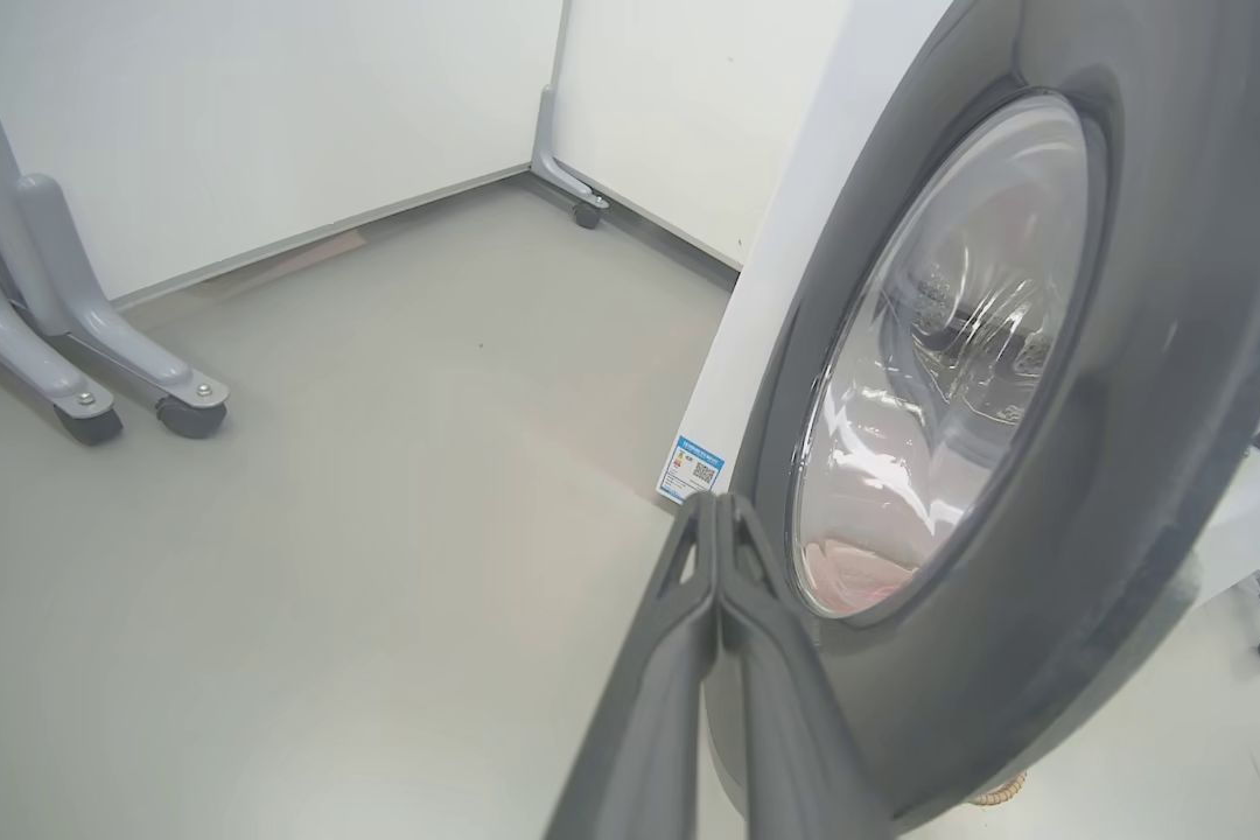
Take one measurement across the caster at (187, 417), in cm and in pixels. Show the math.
Actual size: about 6.6 cm
Edge pixels: (157, 413), (220, 423)
Size in the image = sqrt((220 - 157)^2 + (423 - 413)^2) = 64 px
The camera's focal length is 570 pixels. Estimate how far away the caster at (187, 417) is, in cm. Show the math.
Depth = focal length * actual size / size in the image = 570 * 6.6 / 64 = 58.8 cm
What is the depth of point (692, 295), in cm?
118.0
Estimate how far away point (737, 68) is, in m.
1.00
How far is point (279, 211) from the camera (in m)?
0.79
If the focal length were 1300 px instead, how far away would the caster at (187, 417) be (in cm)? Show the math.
Depth = focal length * actual size / size in the image = 1300 * 6.6 / 64 = 134.1 cm
